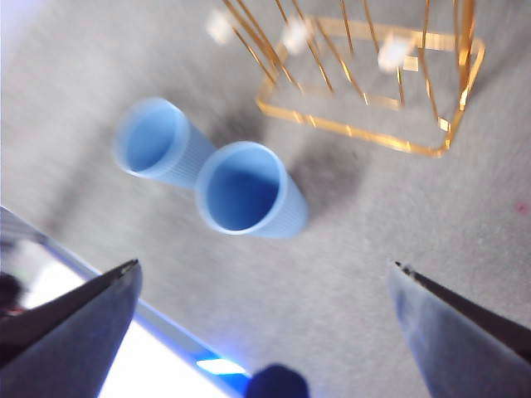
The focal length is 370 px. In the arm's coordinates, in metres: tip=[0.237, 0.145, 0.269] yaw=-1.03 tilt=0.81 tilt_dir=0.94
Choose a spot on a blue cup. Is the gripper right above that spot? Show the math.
Blue cup: at (246, 191)
Going straight down, the gripper lands at: (371, 314)
Offset right in the image: about -0.108 m
Offset up in the image: about 0.119 m
Image right, in the arm's axes = (cos(yaw), sin(yaw)) = (cos(-1.03), sin(-1.03)) = (0.515, -0.857)
Image up, in the arm's axes = (-sin(yaw), cos(yaw)) = (0.857, 0.515)
Move = offset right * image right + offset up * image up = -0.108 * (0.515, -0.857) + 0.119 * (0.857, 0.515) = (0.046, 0.154) m
Target = tip + move = (0.237, 0.145) + (0.046, 0.154) = (0.283, 0.299) m
Length of the move = sqrt(0.046^2 + 0.154^2) = 0.161 m
Lined up (within 0.02 m)? 0.161 >= 0.02, so no
